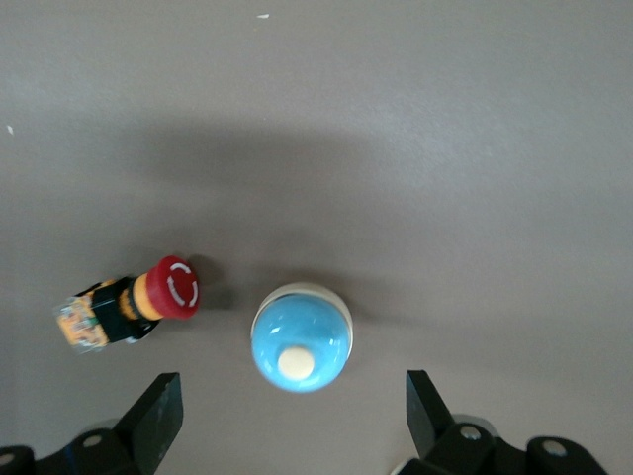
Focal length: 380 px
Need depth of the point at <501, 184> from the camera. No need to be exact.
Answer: about 22 cm
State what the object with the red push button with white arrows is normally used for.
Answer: stopping a machine in an emergency
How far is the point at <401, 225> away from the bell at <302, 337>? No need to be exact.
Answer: about 9 cm
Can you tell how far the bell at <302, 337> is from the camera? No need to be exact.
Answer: about 21 cm
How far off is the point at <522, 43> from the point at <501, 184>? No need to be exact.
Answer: about 8 cm
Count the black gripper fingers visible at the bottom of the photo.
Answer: two
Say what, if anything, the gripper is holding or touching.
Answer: The gripper isn't holding anything.
